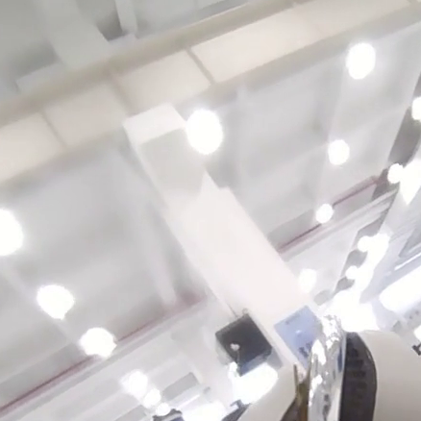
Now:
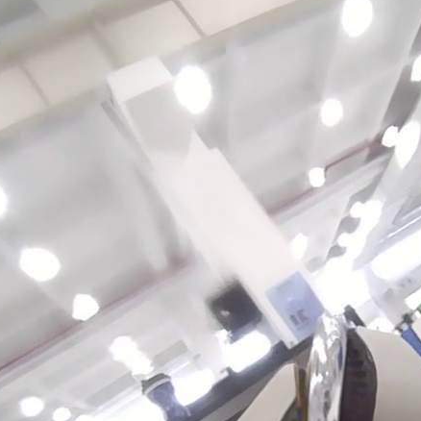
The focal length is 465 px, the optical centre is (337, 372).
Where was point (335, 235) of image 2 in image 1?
[343, 268]
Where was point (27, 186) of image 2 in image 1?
[44, 226]
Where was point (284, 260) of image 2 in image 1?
[293, 293]
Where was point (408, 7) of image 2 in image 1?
[410, 51]
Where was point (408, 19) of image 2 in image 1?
[410, 63]
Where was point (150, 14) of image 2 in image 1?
[164, 64]
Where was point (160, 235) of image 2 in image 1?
[171, 271]
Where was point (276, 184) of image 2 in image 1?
[285, 220]
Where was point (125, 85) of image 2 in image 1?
[140, 129]
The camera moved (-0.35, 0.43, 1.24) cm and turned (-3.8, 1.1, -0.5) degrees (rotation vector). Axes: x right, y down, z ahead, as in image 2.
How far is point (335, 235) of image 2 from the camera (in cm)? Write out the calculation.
Match in image 1: (343, 268)
Lens distortion: small
Without the rotation = (343, 268) rotated by (3.8, -1.1, 0.5) degrees = (335, 235)
Shift in x = 335 − 335 = 0 px, too small to triangulate
Estimated depth ≈ 559.1 cm
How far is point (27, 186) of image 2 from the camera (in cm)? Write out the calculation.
Match in image 1: (44, 226)
Lens distortion: too large to triangulate
Estimated depth ≈ 292.3 cm
